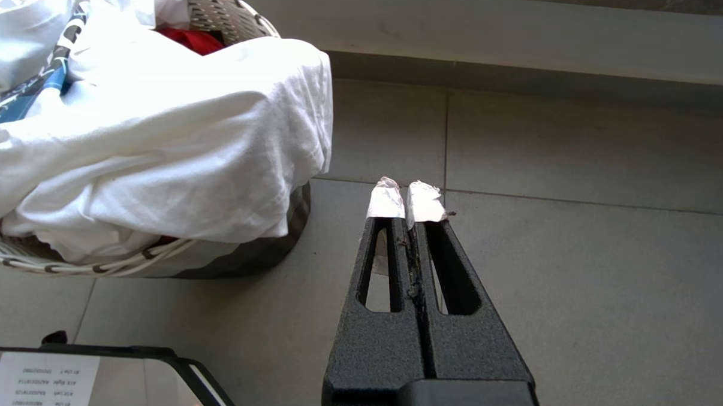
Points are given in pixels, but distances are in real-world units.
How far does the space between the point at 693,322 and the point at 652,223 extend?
7.06 inches

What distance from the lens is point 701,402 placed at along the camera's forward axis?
0.609m

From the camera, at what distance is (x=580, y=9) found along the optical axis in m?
0.613

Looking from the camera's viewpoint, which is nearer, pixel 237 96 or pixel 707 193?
pixel 237 96

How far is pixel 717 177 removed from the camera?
2.366 ft

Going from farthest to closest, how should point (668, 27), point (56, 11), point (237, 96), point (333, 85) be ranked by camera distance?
point (333, 85) → point (668, 27) → point (56, 11) → point (237, 96)

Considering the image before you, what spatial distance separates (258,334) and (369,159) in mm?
376

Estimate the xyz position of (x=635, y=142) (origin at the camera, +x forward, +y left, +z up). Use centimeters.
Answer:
(74.9, -54.3, 12.1)

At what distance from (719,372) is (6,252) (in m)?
0.991

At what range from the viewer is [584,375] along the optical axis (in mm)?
627

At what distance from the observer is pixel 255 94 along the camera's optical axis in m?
0.294

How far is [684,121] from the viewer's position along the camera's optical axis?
0.757m

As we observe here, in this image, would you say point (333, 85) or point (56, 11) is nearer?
point (56, 11)

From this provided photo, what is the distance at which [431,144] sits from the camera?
76.5cm

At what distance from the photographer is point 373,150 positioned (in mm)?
766

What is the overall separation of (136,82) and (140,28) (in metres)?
0.109

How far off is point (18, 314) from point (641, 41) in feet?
3.862

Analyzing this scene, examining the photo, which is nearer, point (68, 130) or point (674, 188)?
point (68, 130)

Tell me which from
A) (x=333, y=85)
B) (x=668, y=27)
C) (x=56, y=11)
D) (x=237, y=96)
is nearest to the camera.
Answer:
(x=237, y=96)

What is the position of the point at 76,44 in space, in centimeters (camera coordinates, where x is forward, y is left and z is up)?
(37.6, 27.3, 15.2)

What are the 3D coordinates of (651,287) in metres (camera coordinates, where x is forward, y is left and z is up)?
(0.662, -0.512, -0.149)

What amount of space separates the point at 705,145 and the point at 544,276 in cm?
43.6

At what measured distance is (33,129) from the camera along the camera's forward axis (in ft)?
1.044
